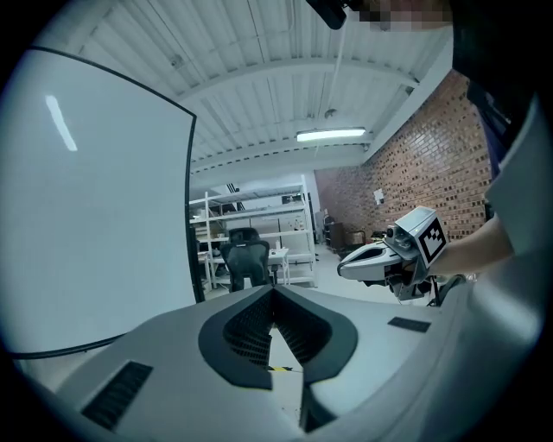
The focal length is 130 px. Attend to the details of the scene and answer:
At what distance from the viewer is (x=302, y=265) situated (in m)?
3.503

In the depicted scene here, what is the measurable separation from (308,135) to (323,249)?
495.7 centimetres

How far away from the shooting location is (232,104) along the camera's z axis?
5.084 feet

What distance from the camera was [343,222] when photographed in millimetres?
4812

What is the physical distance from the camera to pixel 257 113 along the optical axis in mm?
1798

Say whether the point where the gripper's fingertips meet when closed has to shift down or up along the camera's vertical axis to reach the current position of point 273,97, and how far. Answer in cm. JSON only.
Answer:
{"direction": "up", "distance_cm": 178.9}

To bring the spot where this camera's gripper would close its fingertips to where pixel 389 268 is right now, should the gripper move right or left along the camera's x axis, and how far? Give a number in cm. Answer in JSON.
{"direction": "right", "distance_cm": 17.0}

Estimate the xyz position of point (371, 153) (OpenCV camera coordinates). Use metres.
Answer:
(2.327, -1.475, 2.434)

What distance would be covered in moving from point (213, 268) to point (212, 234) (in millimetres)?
730

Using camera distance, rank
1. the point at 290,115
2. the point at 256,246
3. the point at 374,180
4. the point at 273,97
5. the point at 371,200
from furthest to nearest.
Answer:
the point at 371,200 → the point at 374,180 → the point at 290,115 → the point at 273,97 → the point at 256,246

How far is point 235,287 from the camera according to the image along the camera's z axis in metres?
1.303

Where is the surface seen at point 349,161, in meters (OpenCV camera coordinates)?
(1.950, -1.398, 2.869)

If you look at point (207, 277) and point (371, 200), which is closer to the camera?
point (207, 277)

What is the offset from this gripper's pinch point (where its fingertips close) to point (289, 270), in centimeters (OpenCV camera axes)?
(41.0, 124.2, 283.1)

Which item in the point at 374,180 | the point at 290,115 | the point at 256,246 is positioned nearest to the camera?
the point at 256,246

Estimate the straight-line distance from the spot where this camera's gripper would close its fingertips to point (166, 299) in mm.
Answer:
487

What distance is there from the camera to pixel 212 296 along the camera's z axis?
201.9cm

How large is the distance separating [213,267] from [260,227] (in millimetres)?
1946

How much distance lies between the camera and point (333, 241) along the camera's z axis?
4318 millimetres

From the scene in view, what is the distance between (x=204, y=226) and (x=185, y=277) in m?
2.462

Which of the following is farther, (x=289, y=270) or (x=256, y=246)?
(x=289, y=270)

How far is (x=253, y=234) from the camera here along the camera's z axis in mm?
1310

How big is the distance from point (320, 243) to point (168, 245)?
7577mm

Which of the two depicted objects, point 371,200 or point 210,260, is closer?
point 210,260

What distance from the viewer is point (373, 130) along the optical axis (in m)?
2.164

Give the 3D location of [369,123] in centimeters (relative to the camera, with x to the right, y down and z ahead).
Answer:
(201.2, -191.9, 198.8)

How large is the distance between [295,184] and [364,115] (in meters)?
1.931
